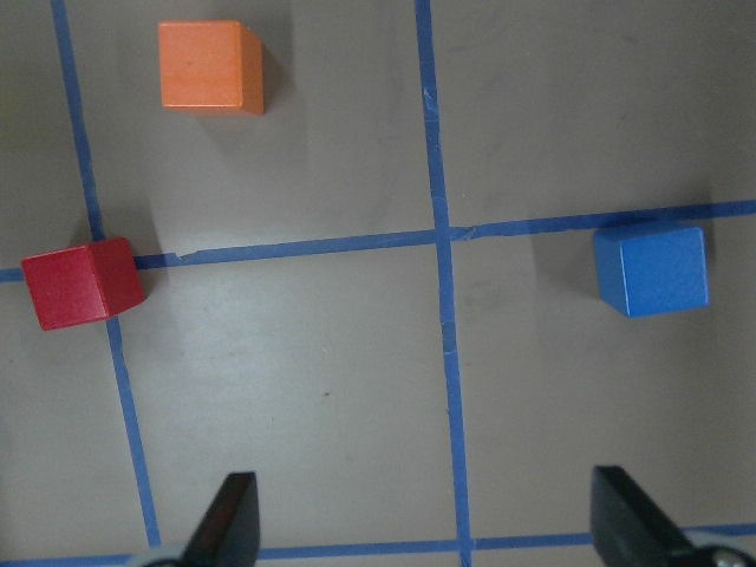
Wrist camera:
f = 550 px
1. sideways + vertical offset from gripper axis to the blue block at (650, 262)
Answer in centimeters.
right 14.8 cm, up 5.5 cm
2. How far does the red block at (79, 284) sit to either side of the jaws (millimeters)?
left 205 mm
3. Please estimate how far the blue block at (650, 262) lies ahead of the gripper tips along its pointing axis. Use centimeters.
17.1 cm
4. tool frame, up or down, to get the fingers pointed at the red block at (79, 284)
up
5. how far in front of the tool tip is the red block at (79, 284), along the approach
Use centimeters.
19.5 cm
